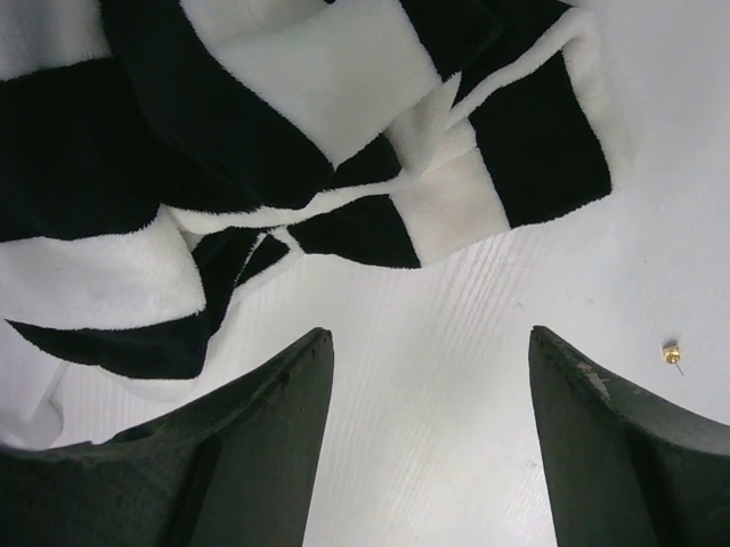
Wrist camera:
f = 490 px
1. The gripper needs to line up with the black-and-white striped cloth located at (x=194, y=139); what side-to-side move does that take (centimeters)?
left by 7.2
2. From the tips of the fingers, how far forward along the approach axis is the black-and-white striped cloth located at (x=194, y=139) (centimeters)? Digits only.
4.9
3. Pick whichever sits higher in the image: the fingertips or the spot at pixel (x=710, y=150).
the spot at pixel (x=710, y=150)
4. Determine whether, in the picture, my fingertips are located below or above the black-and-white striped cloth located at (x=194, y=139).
below
